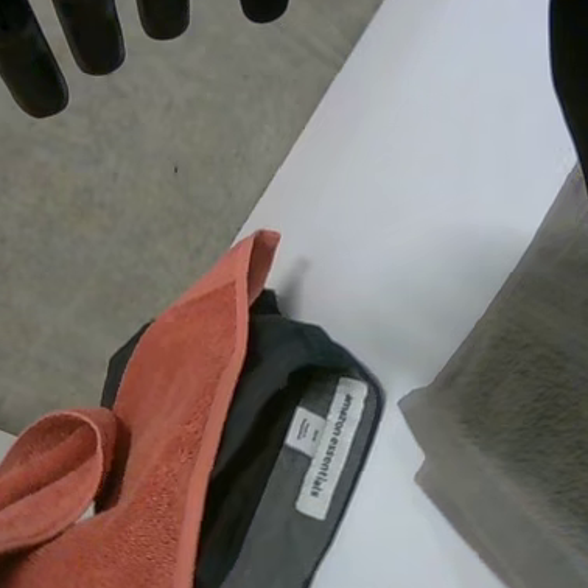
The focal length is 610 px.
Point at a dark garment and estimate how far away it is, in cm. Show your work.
Location: (260, 551)
Opposite edges: (218, 452), (353, 485)
Size in pixels = √((353 − 218)² + (485 − 452)²) = 139 px
Physical size ≈ 6.8 cm
Distance from the camera = focal length × physical size ÷ size in pixels = 610 × 6.8 ÷ 139 = 29.8 cm
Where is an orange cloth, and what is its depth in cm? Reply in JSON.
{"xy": [11, 554], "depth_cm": 31.4}
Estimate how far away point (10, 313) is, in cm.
67.8
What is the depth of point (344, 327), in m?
0.387
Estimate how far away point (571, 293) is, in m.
0.250
